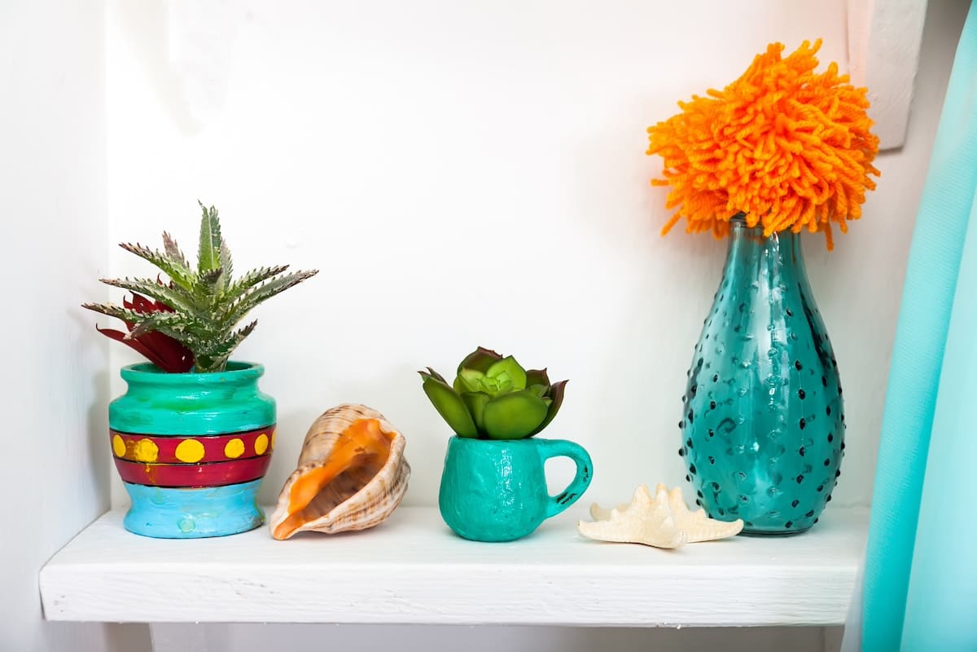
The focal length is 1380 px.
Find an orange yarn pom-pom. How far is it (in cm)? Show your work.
Position in the image: (768, 150)
Edges: (651, 181), (870, 124)
Size in the image = sqrt((870 - 651)**2 + (181 - 124)**2) = 226 px
Real size ~ 14.1 cm
Depth = focal length * real size / size in the image = 1380 * 14.1 / 226 = 86.1 cm
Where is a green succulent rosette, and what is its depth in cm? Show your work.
Position in the image: (494, 398)
Edges: (424, 390), (561, 403)
Size in the image = sqrt((561 - 424)**2 + (403 - 390)**2) = 138 px
Real size ~ 8.5 cm
Depth = focal length * real size / size in the image = 1380 * 8.5 / 138 = 85.0 cm
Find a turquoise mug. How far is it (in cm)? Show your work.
Position in the image: (506, 485)
Edges: (438, 500), (592, 467)
Size in the image = sqrt((592 - 438)**2 + (500 - 467)**2) = 157 px
Real size ~ 9.7 cm
Depth = focal length * real size / size in the image = 1380 * 9.7 / 157 = 85.3 cm
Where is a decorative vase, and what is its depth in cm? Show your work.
Position in the image: (764, 392)
Edges: (758, 228), (764, 533)
Size in the image = sqrt((764 - 758)**2 + (533 - 228)**2) = 305 px
Real size ~ 19.4 cm
Depth = focal length * real size / size in the image = 1380 * 19.4 / 305 = 87.8 cm
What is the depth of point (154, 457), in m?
0.842
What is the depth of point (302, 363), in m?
0.961
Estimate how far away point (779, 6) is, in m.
0.962
